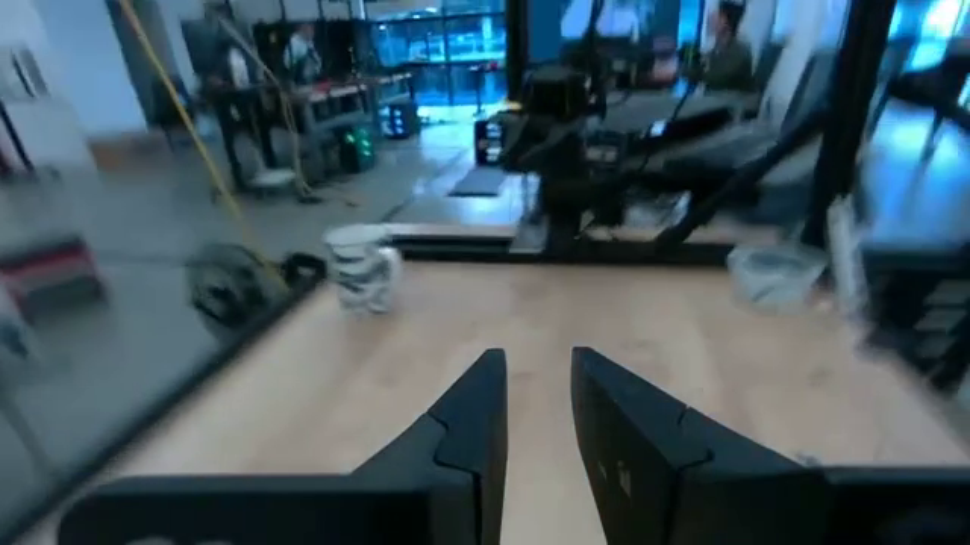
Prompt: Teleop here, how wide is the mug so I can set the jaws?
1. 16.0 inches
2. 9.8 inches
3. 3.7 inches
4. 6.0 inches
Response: 3

